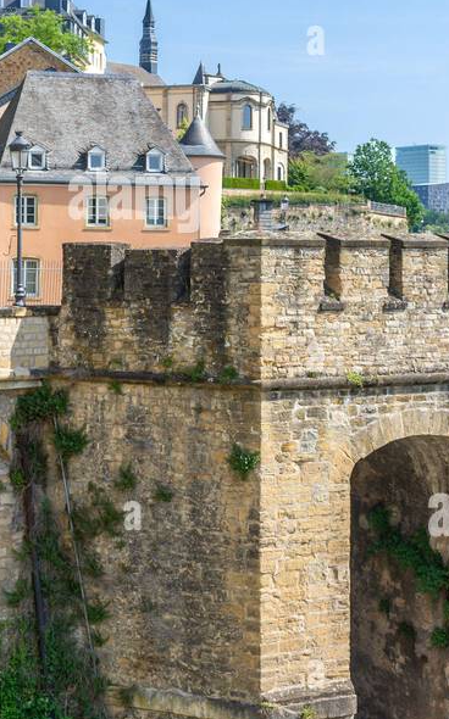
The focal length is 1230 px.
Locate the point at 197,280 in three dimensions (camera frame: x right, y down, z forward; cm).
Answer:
(-36, -102, 1592)

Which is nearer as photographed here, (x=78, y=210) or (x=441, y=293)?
(x=441, y=293)

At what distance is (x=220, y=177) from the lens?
50082 millimetres

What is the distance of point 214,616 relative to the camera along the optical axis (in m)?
16.0

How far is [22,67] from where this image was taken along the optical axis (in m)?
51.0

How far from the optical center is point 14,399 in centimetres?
1689

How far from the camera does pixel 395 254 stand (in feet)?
54.0

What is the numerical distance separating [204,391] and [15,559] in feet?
12.2

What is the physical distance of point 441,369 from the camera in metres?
16.8

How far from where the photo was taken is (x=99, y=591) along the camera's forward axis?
16895 mm

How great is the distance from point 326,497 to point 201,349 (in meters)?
2.47

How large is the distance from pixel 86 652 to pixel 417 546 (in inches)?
202

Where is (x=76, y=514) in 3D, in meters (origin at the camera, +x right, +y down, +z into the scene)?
(-2.03, 2.12, 16.99)

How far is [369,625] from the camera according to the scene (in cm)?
2015

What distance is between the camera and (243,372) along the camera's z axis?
15.6m

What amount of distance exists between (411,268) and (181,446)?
3850 mm

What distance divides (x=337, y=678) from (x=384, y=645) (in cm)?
366

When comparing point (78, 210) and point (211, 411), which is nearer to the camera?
point (211, 411)

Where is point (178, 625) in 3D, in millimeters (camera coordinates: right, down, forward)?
(-607, 3428, 16286)

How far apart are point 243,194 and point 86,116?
3018 cm
